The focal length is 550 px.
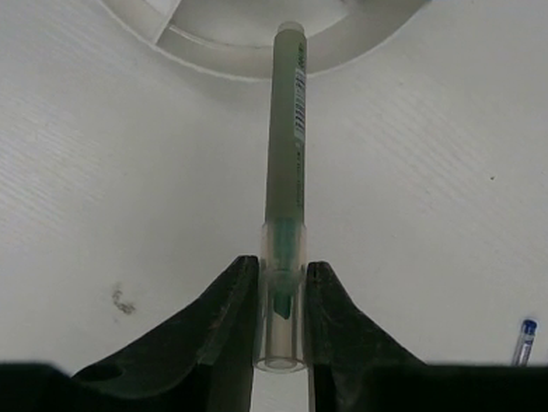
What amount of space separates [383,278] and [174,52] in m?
0.212

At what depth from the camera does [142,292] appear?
336 millimetres

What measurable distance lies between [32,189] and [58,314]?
0.081m

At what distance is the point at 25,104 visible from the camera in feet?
0.934

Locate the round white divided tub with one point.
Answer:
(188,7)

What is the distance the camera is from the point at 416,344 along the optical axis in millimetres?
374

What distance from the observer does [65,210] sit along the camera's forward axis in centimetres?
31.0

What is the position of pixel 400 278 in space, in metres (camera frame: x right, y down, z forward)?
(0.082, 0.047, 0.351)

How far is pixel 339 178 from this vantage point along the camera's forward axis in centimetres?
31.9

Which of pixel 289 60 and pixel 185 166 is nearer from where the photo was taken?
pixel 289 60

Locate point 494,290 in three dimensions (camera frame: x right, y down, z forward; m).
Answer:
(0.149, 0.057, 0.363)

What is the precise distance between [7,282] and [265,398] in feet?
0.597

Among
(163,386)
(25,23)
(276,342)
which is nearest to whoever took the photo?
(163,386)

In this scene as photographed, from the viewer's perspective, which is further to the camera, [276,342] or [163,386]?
[276,342]

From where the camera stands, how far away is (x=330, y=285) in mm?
119

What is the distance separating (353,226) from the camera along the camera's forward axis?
13.08 inches

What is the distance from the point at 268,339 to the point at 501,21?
24.2 cm

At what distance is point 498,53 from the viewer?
0.298m
